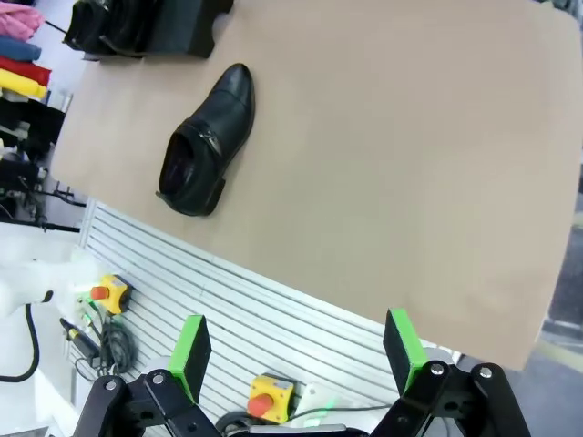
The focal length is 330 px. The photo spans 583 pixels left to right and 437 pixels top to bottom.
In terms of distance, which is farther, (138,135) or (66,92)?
(66,92)

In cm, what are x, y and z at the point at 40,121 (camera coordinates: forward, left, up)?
(146.3, 145.7, 60.6)

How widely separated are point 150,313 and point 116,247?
0.222 metres

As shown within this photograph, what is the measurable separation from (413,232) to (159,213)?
44.9 cm

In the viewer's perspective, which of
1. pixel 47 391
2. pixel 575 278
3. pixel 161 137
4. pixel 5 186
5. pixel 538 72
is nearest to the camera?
pixel 538 72

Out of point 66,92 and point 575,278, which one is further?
point 66,92

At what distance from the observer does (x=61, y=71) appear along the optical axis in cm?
256.2

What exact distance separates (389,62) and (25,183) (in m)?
3.017

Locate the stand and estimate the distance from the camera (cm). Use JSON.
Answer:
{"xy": [187, 31], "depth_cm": 53.3}

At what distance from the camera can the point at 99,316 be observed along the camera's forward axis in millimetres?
788

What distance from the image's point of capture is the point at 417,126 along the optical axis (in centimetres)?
43.7

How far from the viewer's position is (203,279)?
2.322ft

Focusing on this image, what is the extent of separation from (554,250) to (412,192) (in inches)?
8.85

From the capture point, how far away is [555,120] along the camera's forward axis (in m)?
0.356

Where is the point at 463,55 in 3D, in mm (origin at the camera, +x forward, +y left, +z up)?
(415, -265, 263)

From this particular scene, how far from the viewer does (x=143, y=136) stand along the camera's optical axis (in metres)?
0.639

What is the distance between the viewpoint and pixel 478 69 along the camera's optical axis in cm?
40.5

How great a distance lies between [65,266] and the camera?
0.757 m
